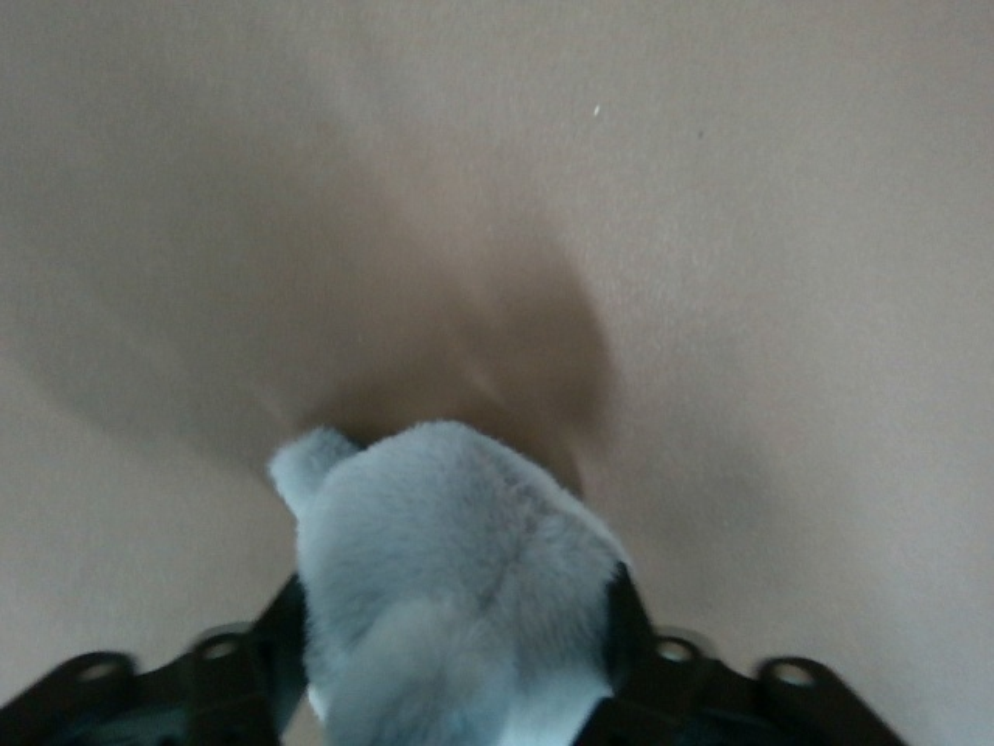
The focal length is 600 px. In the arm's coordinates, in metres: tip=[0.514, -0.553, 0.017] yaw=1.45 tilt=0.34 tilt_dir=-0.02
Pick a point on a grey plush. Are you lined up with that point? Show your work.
Grey plush: at (451, 597)
Where the gripper would land: (465, 556)
Offset right in the image ≈ 0.000 m
Offset up in the image ≈ 0.035 m (measured parallel to the ground, though from here the point appears below the landing spot)
Image right, in the arm's axes = (cos(yaw), sin(yaw)) = (cos(1.45), sin(1.45)) = (0.121, 0.993)
Image up, in the arm's axes = (-sin(yaw), cos(yaw)) = (-0.993, 0.121)
Move = offset right × image right + offset up × image up = 0.000 × (0.121, 0.993) + 0.035 × (-0.993, 0.121) = (-0.035, 0.004) m
New position = tip + move = (0.514, -0.553) + (-0.035, 0.004) = (0.479, -0.549) m
Distance to move = √((-0.035)² + 0.004²) = 0.035 m
Lined up (within 0.02 m)? 0.035 ≥ 0.02, so no
